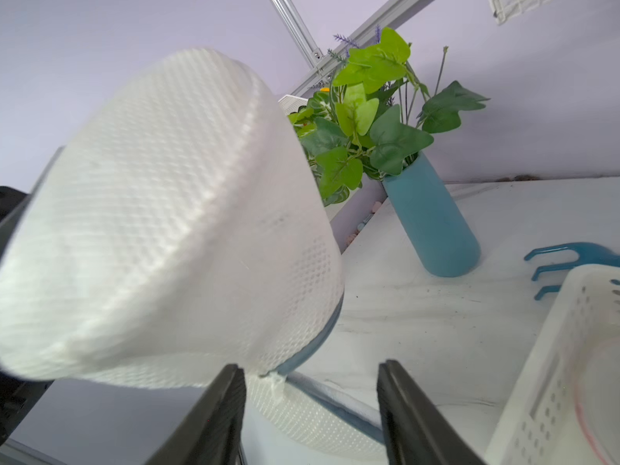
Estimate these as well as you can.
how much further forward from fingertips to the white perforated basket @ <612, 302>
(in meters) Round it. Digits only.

0.15

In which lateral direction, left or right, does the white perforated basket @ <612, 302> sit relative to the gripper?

right

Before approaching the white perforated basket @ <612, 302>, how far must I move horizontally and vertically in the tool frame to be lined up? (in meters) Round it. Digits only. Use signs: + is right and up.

0.32, -0.10

